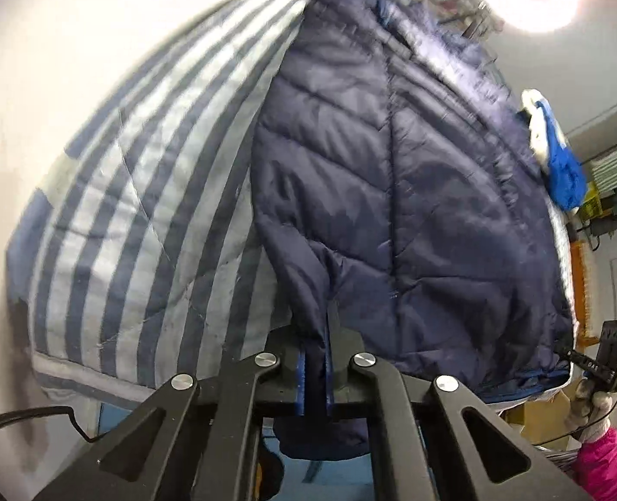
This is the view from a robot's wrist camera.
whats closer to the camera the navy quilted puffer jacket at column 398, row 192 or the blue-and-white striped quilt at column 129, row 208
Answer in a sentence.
It's the blue-and-white striped quilt.
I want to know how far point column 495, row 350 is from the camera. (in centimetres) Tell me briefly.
Approximately 17.7 cm.
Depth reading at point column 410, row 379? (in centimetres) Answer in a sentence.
Its depth is about 7.0 cm.
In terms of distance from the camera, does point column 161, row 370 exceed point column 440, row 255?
No.
